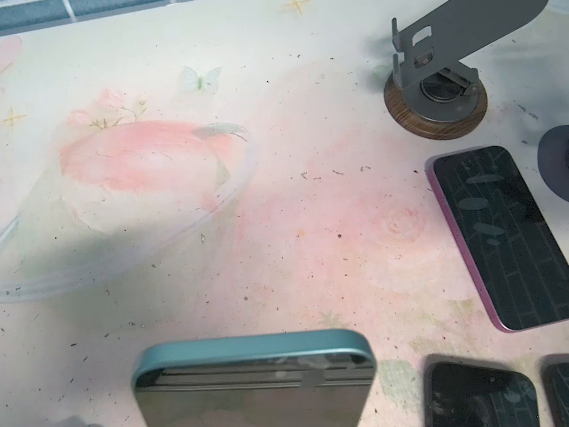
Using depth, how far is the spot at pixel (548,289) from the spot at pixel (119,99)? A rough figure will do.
Estimated: 42 centimetres.
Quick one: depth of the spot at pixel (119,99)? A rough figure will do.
Looks like 35 centimetres.
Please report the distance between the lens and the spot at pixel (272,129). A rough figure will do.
I'd say 35 centimetres.
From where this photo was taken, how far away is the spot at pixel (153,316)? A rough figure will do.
The depth is 25 centimetres.
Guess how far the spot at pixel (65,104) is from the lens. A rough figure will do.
About 34 centimetres.
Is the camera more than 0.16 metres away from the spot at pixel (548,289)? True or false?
true
